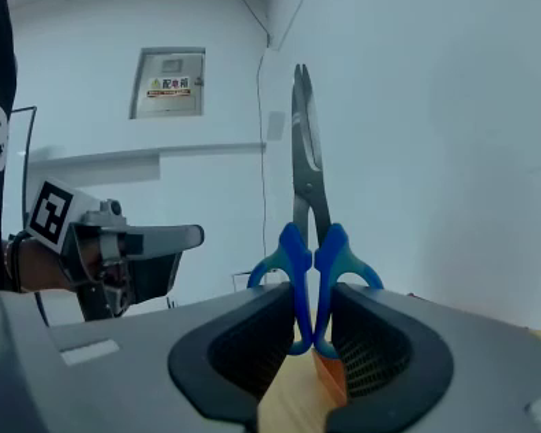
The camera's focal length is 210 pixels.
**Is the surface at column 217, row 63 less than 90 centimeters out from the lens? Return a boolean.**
False

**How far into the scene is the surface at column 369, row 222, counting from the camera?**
61.3 centimeters

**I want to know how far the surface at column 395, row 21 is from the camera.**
32.8 centimeters

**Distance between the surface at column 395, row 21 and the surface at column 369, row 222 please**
60.4 centimeters

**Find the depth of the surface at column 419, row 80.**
32.9 centimeters

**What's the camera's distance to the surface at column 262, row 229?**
130.3 centimeters

